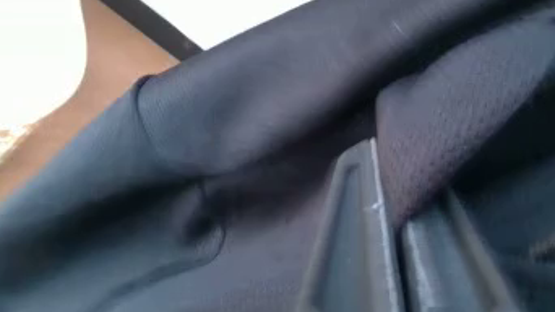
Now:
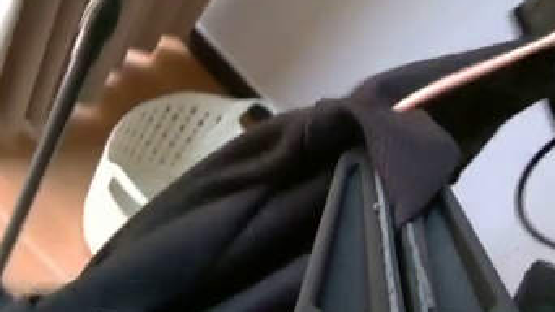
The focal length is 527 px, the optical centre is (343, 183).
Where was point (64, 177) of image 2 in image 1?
out of view
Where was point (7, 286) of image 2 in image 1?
out of view
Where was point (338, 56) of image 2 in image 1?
out of view
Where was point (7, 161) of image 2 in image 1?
out of view
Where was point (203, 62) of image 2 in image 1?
out of view
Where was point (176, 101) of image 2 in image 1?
out of view
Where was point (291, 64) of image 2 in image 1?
out of view
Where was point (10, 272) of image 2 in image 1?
out of view
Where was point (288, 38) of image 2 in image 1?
out of view
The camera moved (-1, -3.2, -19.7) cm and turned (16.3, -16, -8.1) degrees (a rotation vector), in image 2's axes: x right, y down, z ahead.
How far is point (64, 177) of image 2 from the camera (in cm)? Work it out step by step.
Same point in image 1: out of view, so can't triangulate
Estimated depth ~ 135.2 cm
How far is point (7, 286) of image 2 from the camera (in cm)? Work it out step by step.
Same point in image 1: out of view, so can't triangulate
Estimated depth ~ 113.5 cm
